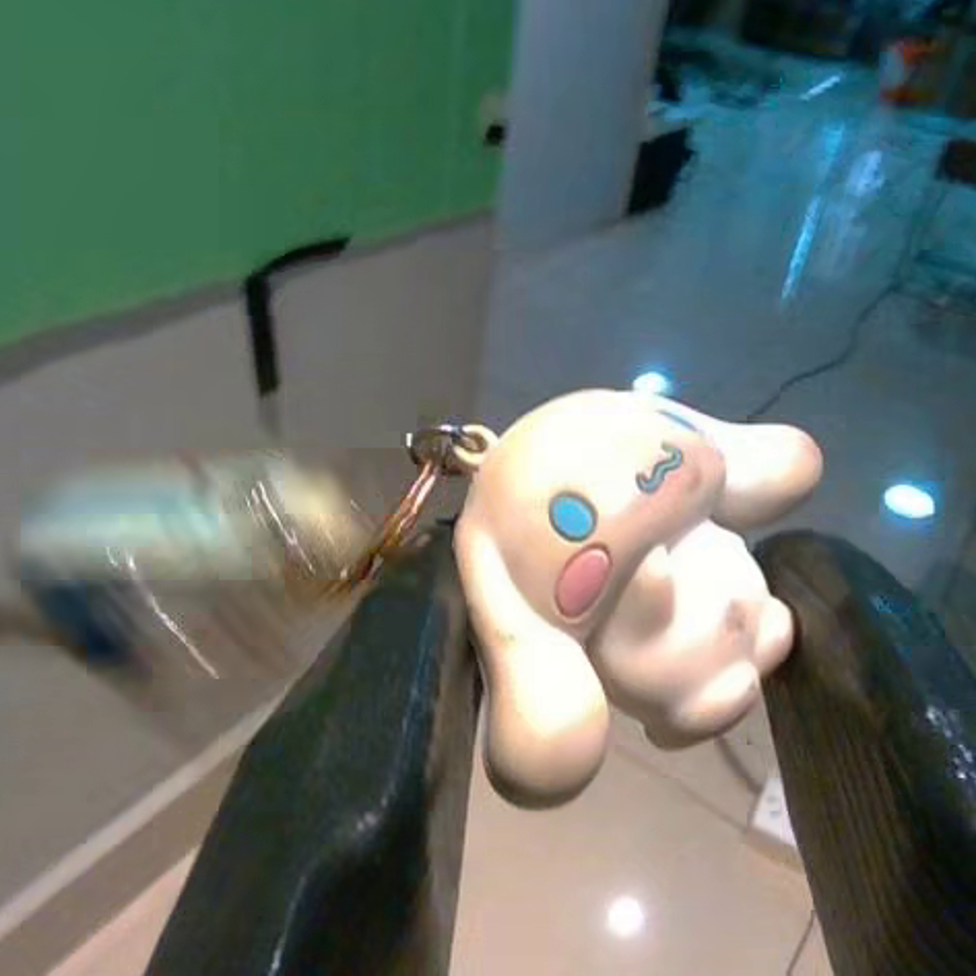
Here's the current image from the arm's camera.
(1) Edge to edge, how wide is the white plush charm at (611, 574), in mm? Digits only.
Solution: 34
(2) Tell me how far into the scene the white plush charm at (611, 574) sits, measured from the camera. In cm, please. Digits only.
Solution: 8
